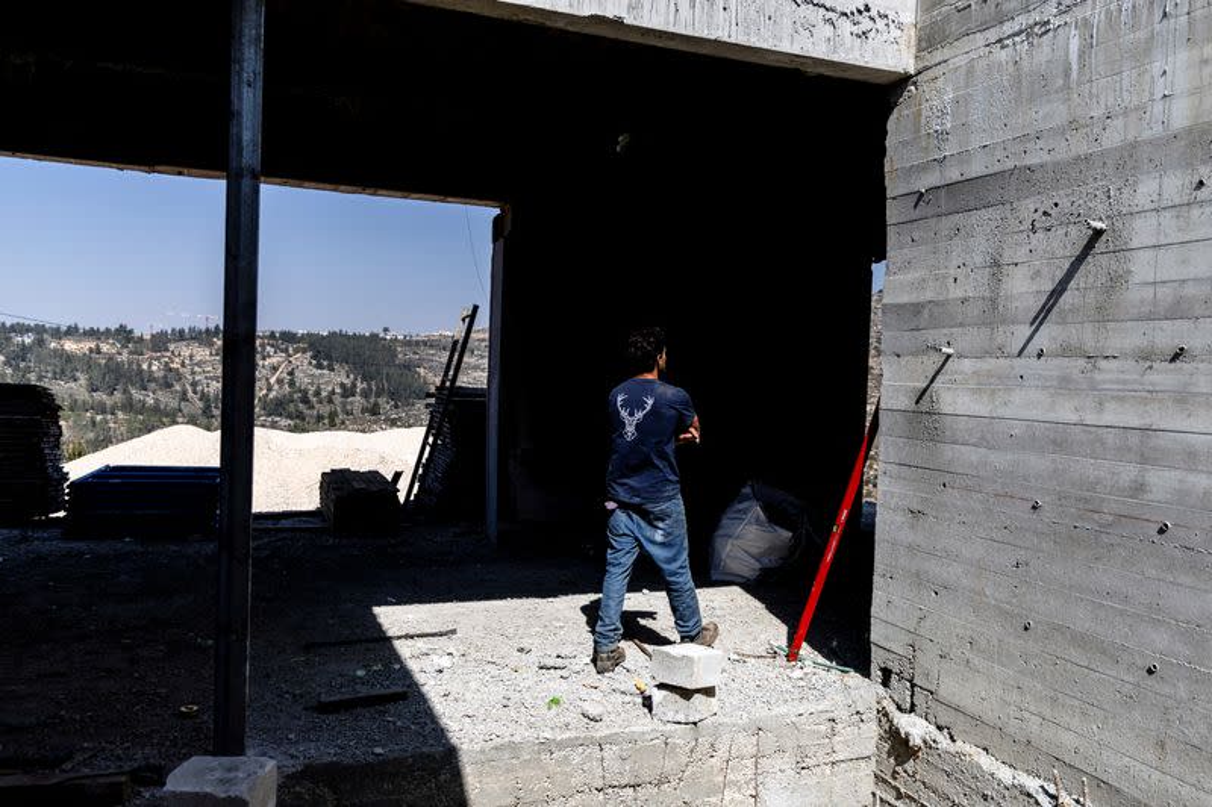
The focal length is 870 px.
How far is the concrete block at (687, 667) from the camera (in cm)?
403.1
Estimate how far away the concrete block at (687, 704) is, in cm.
409.0
